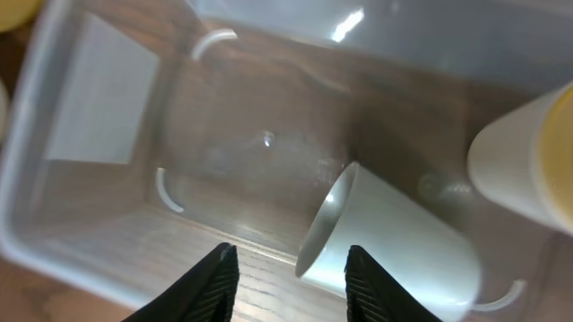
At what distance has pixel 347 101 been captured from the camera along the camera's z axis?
223mm

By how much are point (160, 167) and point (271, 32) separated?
0.14 meters

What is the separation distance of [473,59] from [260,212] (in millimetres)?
190

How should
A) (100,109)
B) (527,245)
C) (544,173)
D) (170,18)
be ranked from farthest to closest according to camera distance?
(170,18), (527,245), (100,109), (544,173)

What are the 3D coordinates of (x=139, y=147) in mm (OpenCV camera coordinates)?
(-118, -11, 242)

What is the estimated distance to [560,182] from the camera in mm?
120

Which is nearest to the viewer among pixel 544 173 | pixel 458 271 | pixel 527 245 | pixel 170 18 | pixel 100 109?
pixel 544 173

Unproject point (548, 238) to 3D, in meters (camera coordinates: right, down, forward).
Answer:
(0.178, 0.053, 0.202)

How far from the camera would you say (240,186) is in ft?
0.76

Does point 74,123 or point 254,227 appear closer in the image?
point 74,123

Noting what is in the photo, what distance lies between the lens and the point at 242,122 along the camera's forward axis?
232 mm

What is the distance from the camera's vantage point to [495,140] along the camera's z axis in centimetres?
17.2

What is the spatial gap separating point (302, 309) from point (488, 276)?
0.430 feet

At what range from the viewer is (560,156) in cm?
12.0

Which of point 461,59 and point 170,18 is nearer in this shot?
point 461,59

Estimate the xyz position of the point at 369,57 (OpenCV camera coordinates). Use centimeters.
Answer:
(6.1, -7.7, 22.3)

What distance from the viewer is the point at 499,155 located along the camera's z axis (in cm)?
16.3

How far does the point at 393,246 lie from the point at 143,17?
25.6 centimetres

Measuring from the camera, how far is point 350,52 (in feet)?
0.74

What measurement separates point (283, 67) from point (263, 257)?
14.5cm

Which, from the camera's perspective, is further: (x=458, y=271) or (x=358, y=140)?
(x=358, y=140)

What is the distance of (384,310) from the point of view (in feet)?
0.21

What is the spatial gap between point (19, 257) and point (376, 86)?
229 mm
